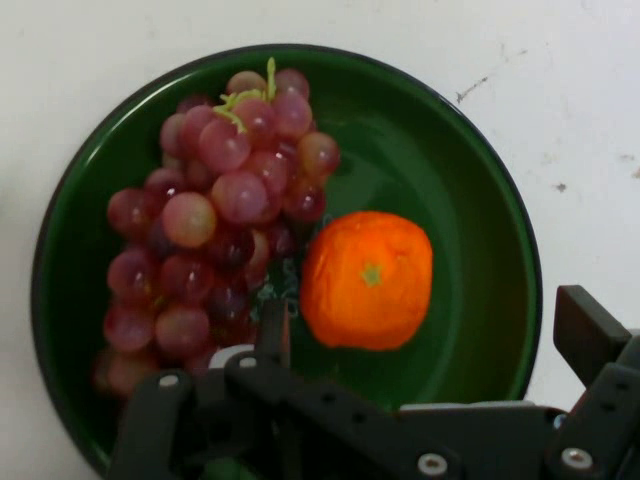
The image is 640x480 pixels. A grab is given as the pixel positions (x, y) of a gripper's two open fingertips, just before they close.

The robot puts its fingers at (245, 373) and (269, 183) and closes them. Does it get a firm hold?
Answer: No

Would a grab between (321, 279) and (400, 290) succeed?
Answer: No

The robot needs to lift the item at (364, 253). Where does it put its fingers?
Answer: [[279, 277], [441, 292]]

